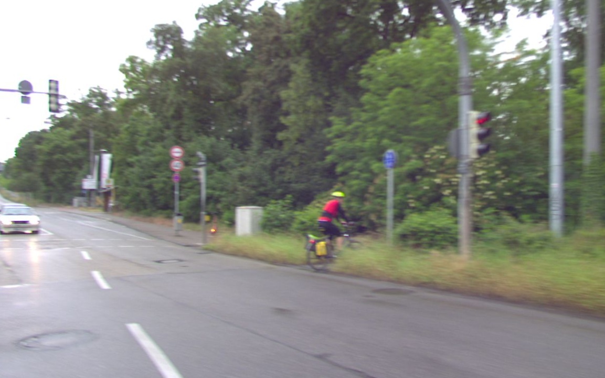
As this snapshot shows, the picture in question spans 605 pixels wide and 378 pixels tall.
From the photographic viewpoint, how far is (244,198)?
30.1 meters

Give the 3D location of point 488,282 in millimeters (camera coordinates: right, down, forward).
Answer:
(3054, 1493, 8317)

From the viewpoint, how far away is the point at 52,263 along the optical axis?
43.6 feet

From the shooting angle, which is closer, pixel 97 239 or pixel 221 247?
pixel 221 247

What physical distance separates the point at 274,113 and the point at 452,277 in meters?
24.8

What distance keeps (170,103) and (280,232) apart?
29.8m

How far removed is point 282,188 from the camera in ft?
98.9

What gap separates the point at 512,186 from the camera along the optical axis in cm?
1650

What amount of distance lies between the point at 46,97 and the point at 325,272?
50.4 ft

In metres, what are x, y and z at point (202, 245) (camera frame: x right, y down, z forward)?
(-3.72, 2.08, 20.23)

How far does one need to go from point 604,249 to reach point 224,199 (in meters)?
25.5

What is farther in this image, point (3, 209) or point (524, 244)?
point (3, 209)

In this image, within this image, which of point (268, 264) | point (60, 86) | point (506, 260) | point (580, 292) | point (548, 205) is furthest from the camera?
point (60, 86)

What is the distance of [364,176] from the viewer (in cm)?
1915

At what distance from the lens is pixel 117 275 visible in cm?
1054

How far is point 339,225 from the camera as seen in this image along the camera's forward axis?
1271 cm

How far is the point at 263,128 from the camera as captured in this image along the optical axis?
106 ft

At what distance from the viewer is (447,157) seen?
17.3 meters

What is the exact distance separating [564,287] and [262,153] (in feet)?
90.1

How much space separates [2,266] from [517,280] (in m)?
11.2

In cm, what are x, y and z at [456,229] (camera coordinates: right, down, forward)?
(324, 83, 1071)

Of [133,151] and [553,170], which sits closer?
[553,170]

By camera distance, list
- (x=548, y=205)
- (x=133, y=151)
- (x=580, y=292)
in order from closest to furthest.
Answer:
(x=580, y=292) → (x=548, y=205) → (x=133, y=151)
